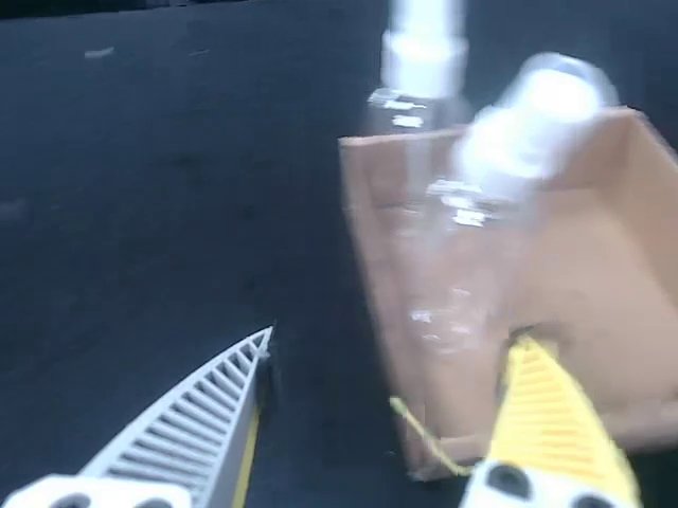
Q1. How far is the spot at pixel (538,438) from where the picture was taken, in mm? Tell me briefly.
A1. The spot at pixel (538,438) has a depth from the camera of 87 mm.

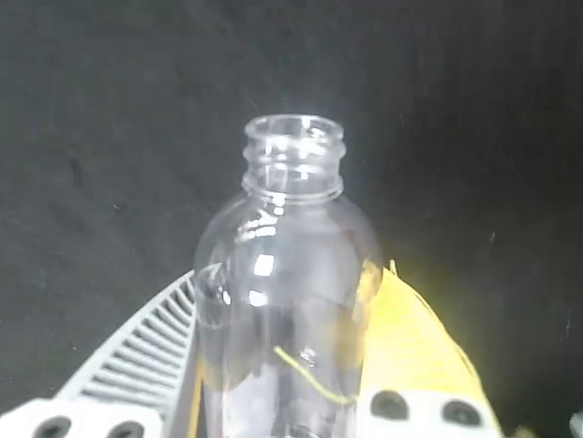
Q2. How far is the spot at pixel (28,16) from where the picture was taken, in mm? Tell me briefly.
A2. The spot at pixel (28,16) has a depth from the camera of 207 mm.

